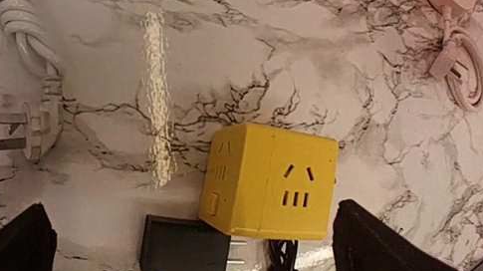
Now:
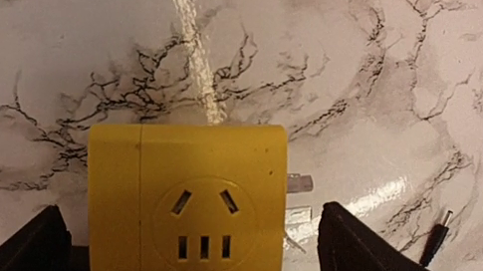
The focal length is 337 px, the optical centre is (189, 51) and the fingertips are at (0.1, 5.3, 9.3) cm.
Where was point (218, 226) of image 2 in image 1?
[303, 187]
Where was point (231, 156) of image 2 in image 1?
[314, 149]
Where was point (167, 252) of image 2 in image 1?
[277, 199]
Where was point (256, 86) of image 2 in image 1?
[297, 122]
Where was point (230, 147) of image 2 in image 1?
[313, 145]
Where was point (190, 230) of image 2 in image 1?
[290, 187]
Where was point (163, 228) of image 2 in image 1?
[278, 185]
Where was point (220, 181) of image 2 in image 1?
[307, 162]
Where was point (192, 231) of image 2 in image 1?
[291, 188]
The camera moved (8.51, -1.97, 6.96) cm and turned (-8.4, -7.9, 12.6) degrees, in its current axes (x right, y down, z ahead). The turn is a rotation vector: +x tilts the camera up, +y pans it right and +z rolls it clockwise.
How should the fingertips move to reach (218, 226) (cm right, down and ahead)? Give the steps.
In image 1: (303, 187)
Lens distortion: too large to triangulate
Depth: about 8.7 cm
Right of the camera: about 0.8 cm
Down from the camera: about 5.0 cm
From the fingertips = (right, down, depth) - fingertips = (0.8, 5.0, 8.7) - (0.1, 5.3, 9.3) = (0.7, -0.3, -0.6) cm
Would closing now pinch that exact spot? yes
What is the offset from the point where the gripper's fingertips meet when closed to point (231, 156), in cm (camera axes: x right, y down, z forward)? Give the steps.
In image 1: (314, 149)
Lens distortion: too large to triangulate
Depth: about 9.2 cm
Right of the camera: about 1.2 cm
Down from the camera: about 3.0 cm
From the fingertips = (right, down, depth) - fingertips = (1.2, 3.0, 9.2) - (0.1, 5.3, 9.3) = (1.1, -2.3, -0.1) cm
Would closing now pinch that exact spot? no
